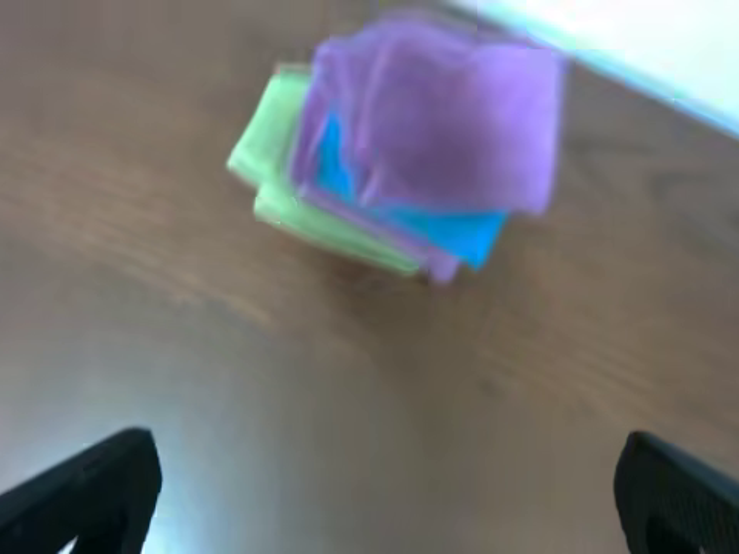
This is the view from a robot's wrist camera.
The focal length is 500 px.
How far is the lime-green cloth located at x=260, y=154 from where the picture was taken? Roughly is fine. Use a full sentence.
Measured from the camera, the lime-green cloth located at x=260, y=154 is 35 cm away.
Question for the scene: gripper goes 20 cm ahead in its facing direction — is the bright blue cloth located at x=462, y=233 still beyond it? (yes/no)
yes
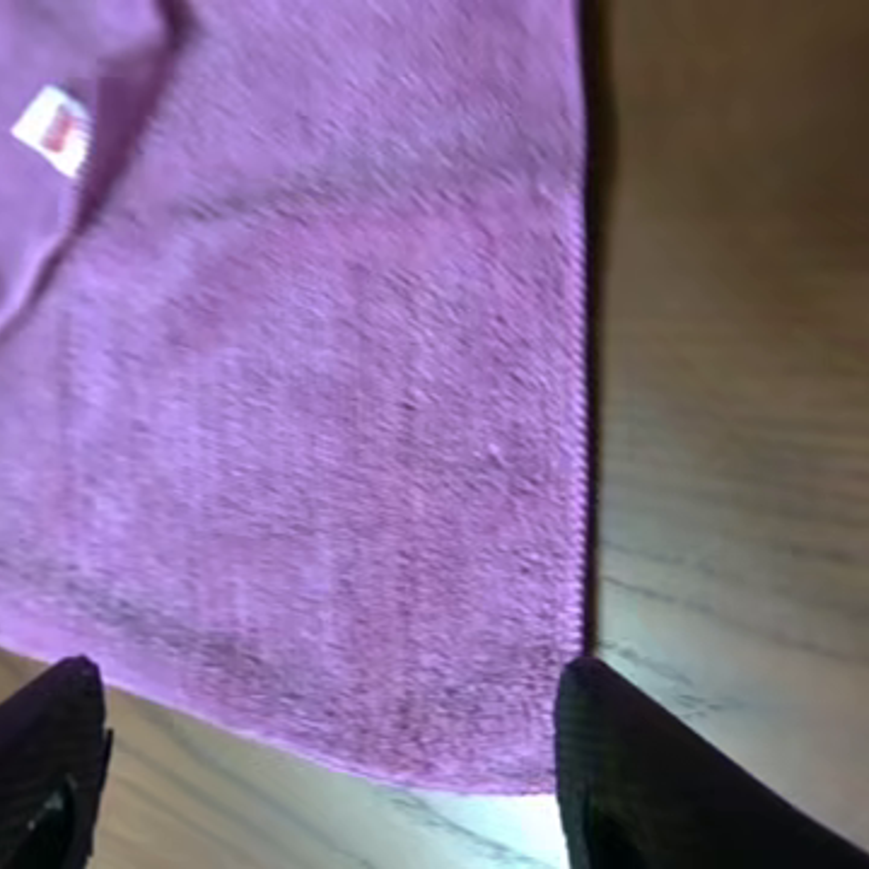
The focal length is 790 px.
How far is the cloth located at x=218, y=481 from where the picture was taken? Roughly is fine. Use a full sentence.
Measured from the camera, the cloth located at x=218, y=481 is 23 cm away.
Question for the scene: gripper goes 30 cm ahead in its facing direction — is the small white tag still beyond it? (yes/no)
no
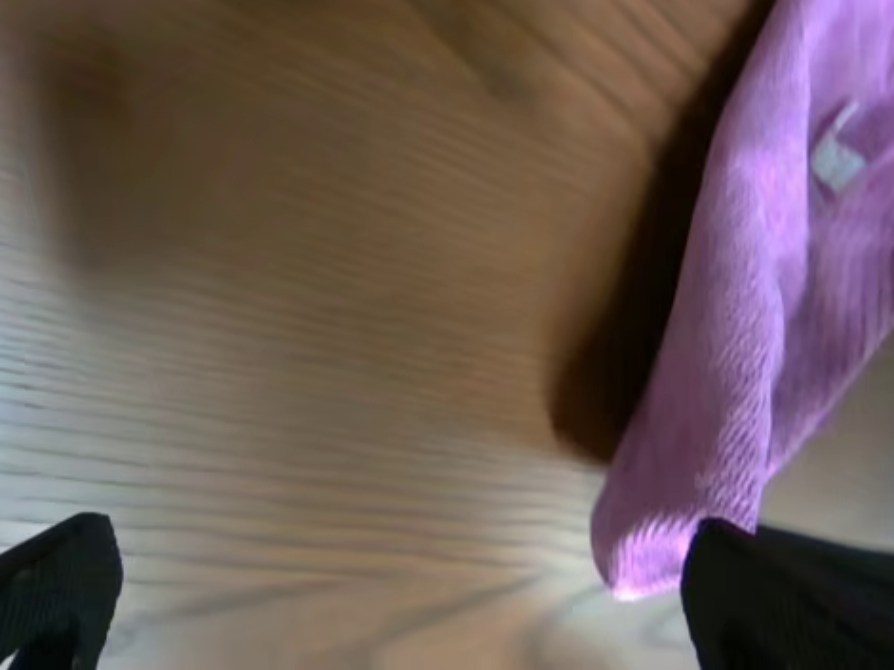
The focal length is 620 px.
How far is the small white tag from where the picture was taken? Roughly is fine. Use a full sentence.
Measured from the camera, the small white tag is 28 cm away.
